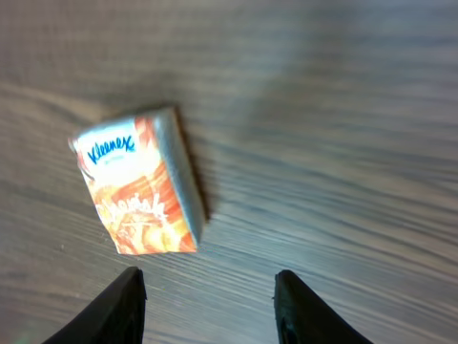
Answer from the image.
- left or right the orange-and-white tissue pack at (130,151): Left
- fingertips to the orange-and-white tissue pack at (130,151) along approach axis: 0.068 m
